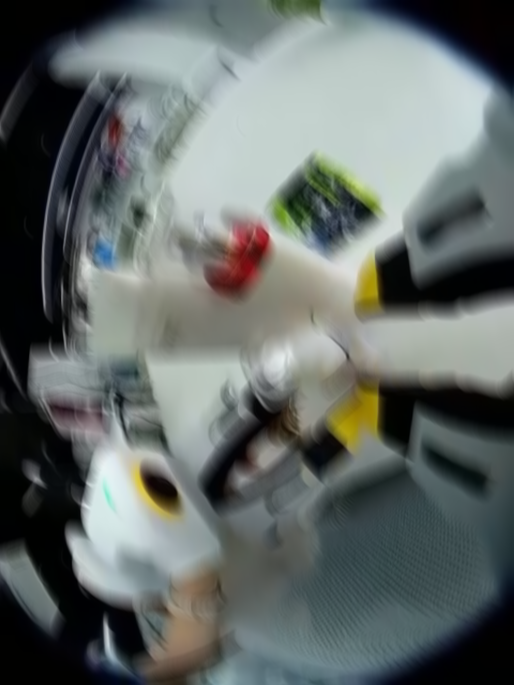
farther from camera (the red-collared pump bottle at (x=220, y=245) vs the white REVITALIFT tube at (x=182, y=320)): the white REVITALIFT tube
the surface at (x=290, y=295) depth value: 4.7 in
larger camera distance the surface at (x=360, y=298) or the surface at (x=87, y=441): the surface at (x=87, y=441)
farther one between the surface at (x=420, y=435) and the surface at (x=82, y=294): the surface at (x=82, y=294)
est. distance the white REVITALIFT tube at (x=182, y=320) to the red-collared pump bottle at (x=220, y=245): 1.8 in
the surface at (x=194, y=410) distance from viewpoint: 16.1 in
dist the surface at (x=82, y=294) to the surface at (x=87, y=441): 119.0 in
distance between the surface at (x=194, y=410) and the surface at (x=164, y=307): 13.6 in
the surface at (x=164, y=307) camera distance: 4.1 in
